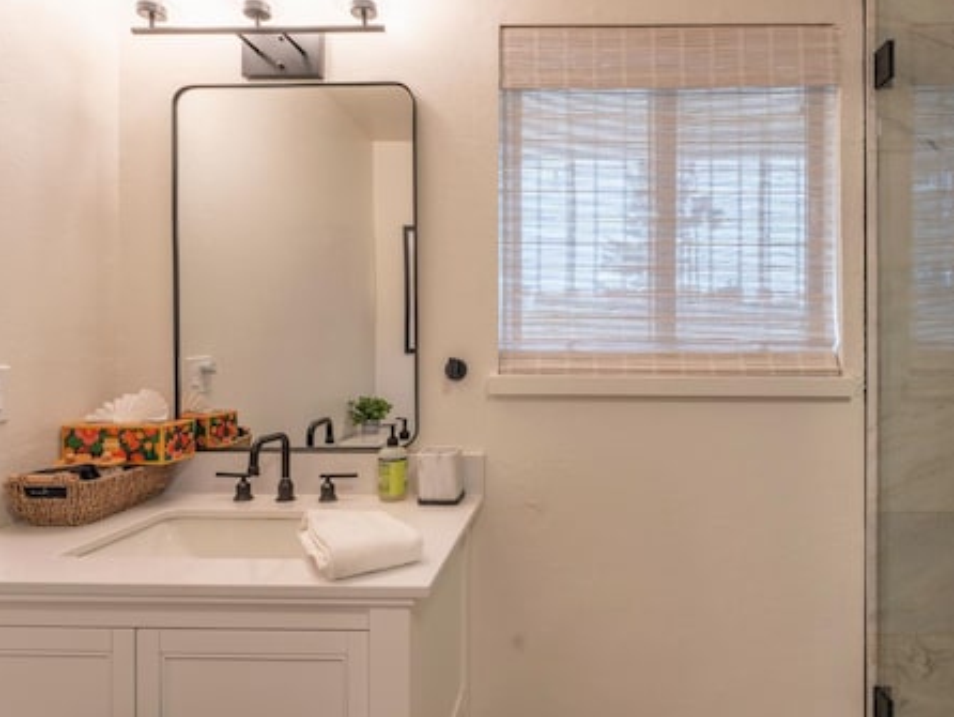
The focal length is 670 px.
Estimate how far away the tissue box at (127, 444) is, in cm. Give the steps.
Edge pixels: (59, 444), (196, 441)
Actual size ≈ 31.3 cm
Size in pixels = √((196 - 59)² + (444 - 441)²) = 137 px
Distance = focal length × actual size / size in pixels = 670 × 31.3 / 137 = 153.1 cm
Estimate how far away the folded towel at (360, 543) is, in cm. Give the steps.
Edge pixels: (300, 543), (422, 540)
Actual size ≈ 20.2 cm
Size in pixels = √((422 - 300)² + (543 - 540)²) = 122 px
Distance = focal length × actual size / size in pixels = 670 × 20.2 / 122 = 110.9 cm
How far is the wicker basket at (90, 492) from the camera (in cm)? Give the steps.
Edge pixels: (4, 492), (174, 478)
Actual size ≈ 34.8 cm
Size in pixels = √((174 - 4)² + (492 - 478)²) = 171 px
Distance = focal length × actual size / size in pixels = 670 × 34.8 / 171 = 136.4 cm
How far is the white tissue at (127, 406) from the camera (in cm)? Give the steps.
Edge pixels: (84, 418), (170, 413)
Actual size ≈ 20.4 cm
Size in pixels = √((170 - 84)² + (418 - 413)²) = 86 px
Distance = focal length × actual size / size in pixels = 670 × 20.4 / 86 = 158.9 cm
